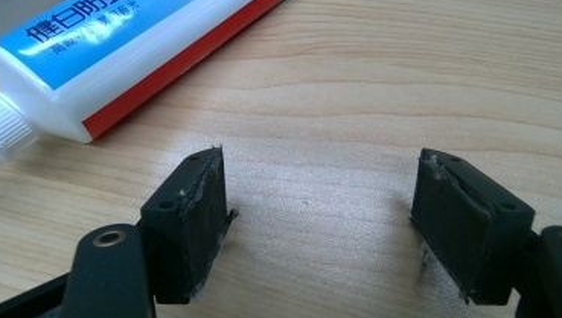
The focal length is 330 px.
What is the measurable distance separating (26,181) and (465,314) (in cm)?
14.8

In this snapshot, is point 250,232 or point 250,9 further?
point 250,9

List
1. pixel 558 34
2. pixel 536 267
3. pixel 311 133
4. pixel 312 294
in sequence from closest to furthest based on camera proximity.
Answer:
pixel 536 267, pixel 312 294, pixel 311 133, pixel 558 34

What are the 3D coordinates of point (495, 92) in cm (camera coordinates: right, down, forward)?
(8.7, -2.7, 13.1)

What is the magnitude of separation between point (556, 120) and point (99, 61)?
16.4 cm

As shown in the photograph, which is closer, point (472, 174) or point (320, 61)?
point (472, 174)

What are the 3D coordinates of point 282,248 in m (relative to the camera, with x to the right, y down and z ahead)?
(0.001, 0.028, 0.103)

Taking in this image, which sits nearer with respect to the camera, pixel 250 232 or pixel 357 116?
pixel 250 232

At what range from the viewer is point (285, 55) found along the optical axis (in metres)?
0.143

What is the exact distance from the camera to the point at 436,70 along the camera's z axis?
0.449ft

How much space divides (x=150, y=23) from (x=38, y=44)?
3.2cm

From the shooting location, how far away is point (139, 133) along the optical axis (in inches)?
4.91

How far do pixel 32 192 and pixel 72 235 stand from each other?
2.3 centimetres

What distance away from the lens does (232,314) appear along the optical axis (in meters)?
0.094

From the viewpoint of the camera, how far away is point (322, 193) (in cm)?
11.1

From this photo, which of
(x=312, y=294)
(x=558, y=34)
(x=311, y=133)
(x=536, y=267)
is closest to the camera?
(x=536, y=267)

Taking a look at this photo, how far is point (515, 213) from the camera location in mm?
61

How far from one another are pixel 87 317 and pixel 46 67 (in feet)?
0.258

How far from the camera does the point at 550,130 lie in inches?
4.80

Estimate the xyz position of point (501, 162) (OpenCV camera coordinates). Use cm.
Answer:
(8.0, 0.1, 11.6)

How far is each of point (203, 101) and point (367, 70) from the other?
6.9 cm

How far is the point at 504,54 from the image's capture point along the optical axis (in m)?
0.141

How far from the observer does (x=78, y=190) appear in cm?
11.4
